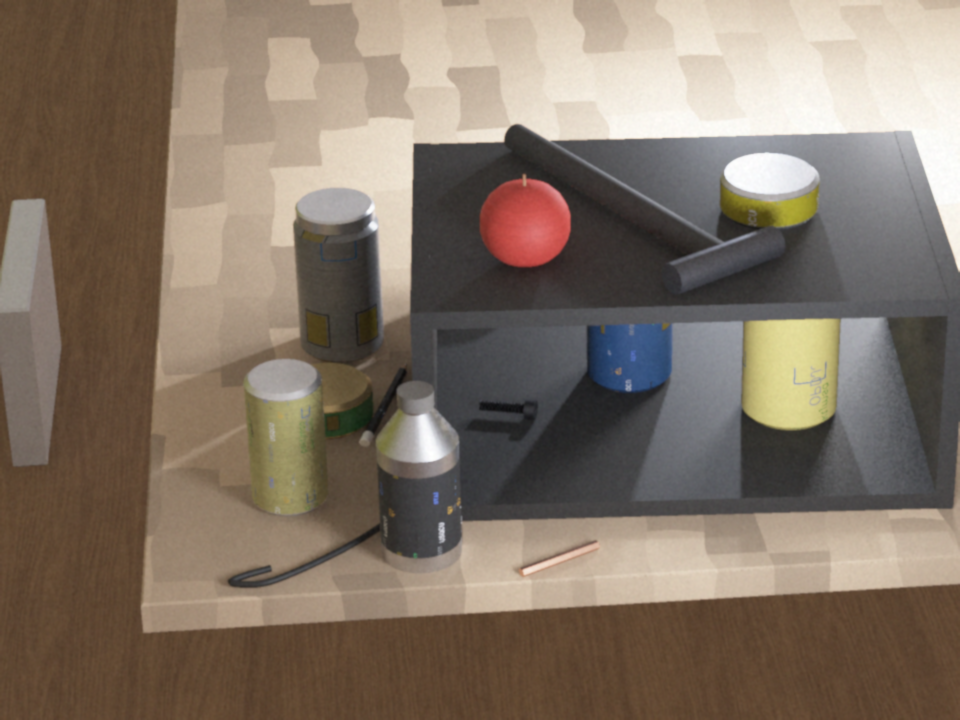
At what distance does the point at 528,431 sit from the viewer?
8.170 feet

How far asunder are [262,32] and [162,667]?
933 millimetres

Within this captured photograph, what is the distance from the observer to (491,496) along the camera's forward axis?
240.0cm

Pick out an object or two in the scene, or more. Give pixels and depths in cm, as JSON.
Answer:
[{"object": "jar", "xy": [338, 275], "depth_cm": 258.0}, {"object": "pencil", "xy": [383, 407], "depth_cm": 254.6}]

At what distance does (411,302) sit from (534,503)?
0.700 feet

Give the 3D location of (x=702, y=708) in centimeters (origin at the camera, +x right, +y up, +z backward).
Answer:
(28.9, -45.3, -365.9)

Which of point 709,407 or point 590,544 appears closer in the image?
point 590,544

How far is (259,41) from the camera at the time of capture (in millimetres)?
3285

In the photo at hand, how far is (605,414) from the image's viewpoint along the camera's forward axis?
8.242 feet

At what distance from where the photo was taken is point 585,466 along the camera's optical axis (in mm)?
2438

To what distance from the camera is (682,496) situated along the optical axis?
7.852 ft

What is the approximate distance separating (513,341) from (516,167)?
189mm

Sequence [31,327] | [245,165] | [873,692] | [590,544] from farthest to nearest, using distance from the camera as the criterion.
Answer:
1. [31,327]
2. [873,692]
3. [245,165]
4. [590,544]

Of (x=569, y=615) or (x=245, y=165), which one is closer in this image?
(x=245, y=165)

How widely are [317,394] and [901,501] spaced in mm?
504

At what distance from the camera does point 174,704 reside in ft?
12.116

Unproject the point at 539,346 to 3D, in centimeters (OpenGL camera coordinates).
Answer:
(5.5, 1.3, -262.0)

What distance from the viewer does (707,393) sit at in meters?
2.539
